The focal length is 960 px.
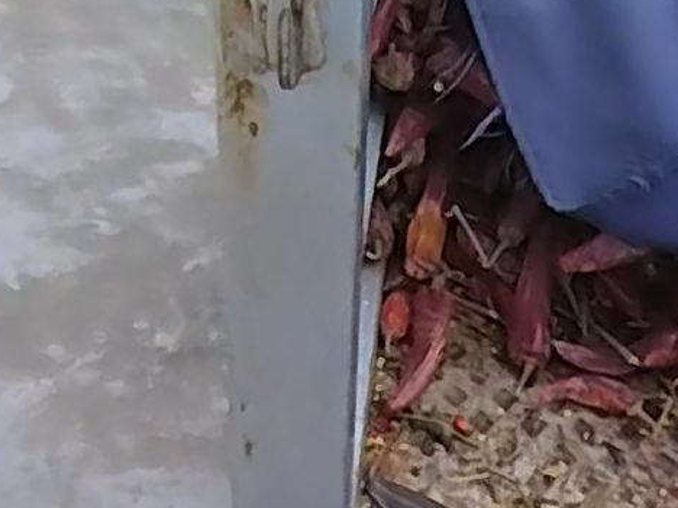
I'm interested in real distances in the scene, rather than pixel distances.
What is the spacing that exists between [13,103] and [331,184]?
2209mm

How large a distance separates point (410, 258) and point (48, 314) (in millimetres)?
1131

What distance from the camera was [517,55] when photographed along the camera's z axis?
52.7 centimetres

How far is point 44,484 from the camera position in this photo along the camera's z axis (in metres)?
1.193

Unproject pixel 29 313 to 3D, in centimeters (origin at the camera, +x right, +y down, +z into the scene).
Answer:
(-49.4, 9.5, 157.4)

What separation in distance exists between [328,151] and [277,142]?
1.4 cm

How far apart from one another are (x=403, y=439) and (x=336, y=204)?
23.1 cm

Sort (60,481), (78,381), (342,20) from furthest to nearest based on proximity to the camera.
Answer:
(78,381), (60,481), (342,20)

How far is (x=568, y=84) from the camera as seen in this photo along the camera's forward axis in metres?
0.510

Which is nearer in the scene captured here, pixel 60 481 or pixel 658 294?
pixel 658 294

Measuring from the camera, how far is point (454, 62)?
0.554m

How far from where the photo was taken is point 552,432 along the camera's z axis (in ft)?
1.572

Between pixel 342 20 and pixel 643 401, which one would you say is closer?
pixel 342 20

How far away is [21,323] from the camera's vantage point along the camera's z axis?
155.4 cm

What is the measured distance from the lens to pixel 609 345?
20.94 inches

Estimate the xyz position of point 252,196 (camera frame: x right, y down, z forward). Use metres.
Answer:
(-0.024, -0.016, 0.268)

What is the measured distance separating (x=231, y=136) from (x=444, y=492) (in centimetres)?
24.5

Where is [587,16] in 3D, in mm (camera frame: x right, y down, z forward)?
(137, -131, 523)

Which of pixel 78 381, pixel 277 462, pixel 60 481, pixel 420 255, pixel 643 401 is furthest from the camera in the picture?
pixel 78 381

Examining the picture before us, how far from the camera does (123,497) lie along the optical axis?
3.846ft

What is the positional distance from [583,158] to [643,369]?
0.122 m

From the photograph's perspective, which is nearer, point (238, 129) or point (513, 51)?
point (238, 129)

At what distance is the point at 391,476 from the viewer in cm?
45.1
